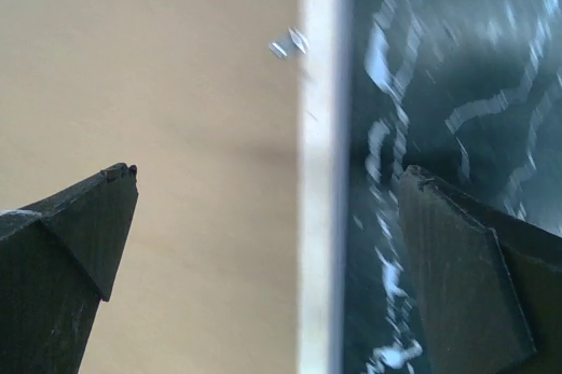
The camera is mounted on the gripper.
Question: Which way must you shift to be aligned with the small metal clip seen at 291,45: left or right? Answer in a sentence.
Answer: The small metal clip seen at 291,45 lies to the gripper's right.

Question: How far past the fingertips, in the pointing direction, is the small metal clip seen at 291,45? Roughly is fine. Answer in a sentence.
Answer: Ignoring sideways offset, the small metal clip seen at 291,45 is ahead of the fingertips along the tool axis by 0.09 m.

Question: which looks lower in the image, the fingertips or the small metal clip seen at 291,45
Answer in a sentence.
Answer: In the image, the fingertips appear lower than the small metal clip seen at 291,45.

